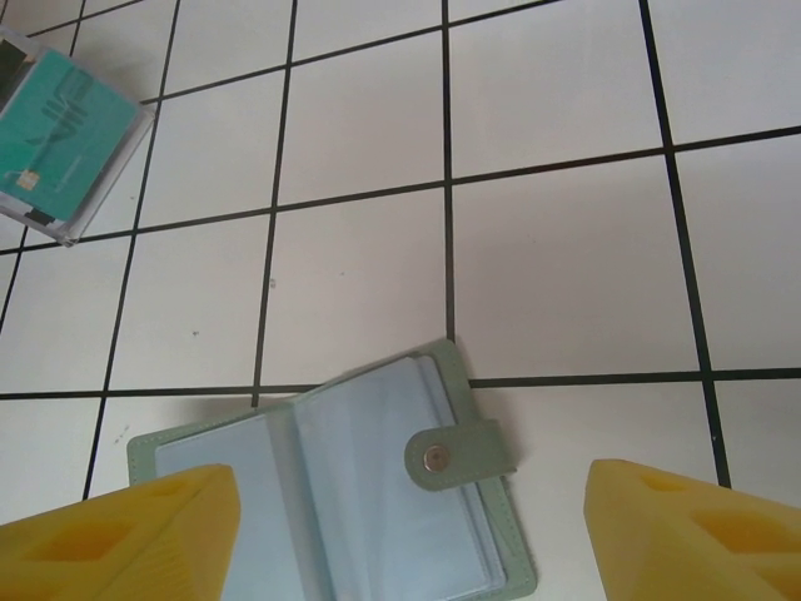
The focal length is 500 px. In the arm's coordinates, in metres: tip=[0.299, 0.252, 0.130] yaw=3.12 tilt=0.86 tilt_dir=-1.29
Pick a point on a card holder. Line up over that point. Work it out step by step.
Card holder: at (376, 501)
Where the gripper would land: (504, 484)
Offset right in the image: about -0.054 m
Offset up in the image: about -0.006 m
Image right, in the arm's axes = (cos(yaw), sin(yaw)) = (cos(3.12), sin(3.12)) = (-1.000, 0.022)
Image up, in the arm's axes = (-sin(yaw), cos(yaw)) = (-0.022, -1.000)
Move = offset right * image right + offset up * image up = -0.054 * (-1.000, 0.022) + (-0.006) * (-0.022, -1.000) = (0.054, 0.005) m
Target = tip + move = (0.299, 0.252) + (0.054, 0.005) = (0.353, 0.257) m
Length of the move = sqrt(0.054^2 + 0.005^2) = 0.054 m
Lined up before moving (within 0.02 m)? 0.054 >= 0.02, so no
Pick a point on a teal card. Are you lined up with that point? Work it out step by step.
Teal card: at (63, 133)
Where the gripper would land: (504, 484)
Offset right in the image: about -0.245 m
Offset up in the image: about 0.205 m
Image right, in the arm's axes = (cos(yaw), sin(yaw)) = (cos(3.12), sin(3.12)) = (-1.000, 0.022)
Image up, in the arm's axes = (-sin(yaw), cos(yaw)) = (-0.022, -1.000)
Move = offset right * image right + offset up * image up = -0.245 * (-1.000, 0.022) + 0.205 * (-0.022, -1.000) = (0.240, -0.210) m
Target = tip + move = (0.299, 0.252) + (0.240, -0.210) = (0.539, 0.042) m
Length of the move = sqrt(0.240^2 + (-0.210)^2) = 0.319 m
Lined up (within 0.02 m)? 0.319 >= 0.02, so no
